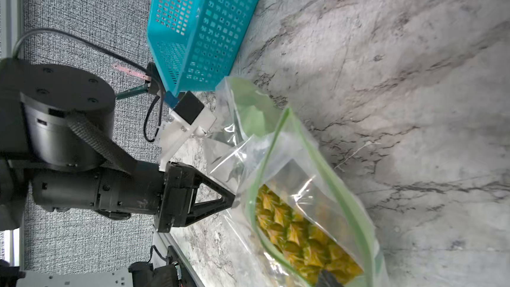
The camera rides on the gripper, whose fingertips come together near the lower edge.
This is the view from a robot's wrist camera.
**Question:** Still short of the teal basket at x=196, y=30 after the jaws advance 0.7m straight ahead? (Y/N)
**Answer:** N

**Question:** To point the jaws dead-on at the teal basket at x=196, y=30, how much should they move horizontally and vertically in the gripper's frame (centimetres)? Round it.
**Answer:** It's 8cm left and 13cm up in the gripper's frame.

